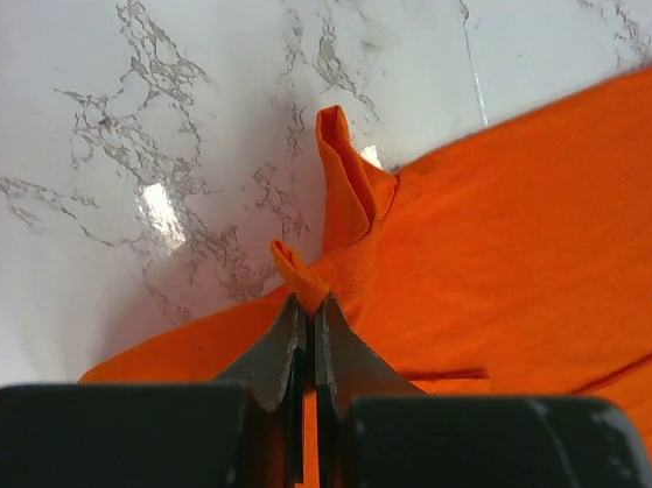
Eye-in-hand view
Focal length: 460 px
Please compare the point at (630, 349) and the point at (0, 75) and say which is nearer to the camera.
The point at (0, 75) is closer to the camera.

Report the depth value at the point at (453, 90).
The depth is 23.8 centimetres.

Distance from camera to the point at (514, 289) minus distance to the point at (307, 148): what is it?
About 4.6 centimetres further away.

How far from the camera would you say the point at (483, 99) is?
Looks like 24.2 centimetres.

Let me know the depth of the point at (461, 291).
Depth: 27.2 centimetres.

Any idea how far the point at (514, 289) is from the point at (453, 90)?
About 12.5 centimetres.

Kindly provide the distance between the point at (483, 99) and the point at (630, 349).
Roughly 20.4 centimetres in a straight line.

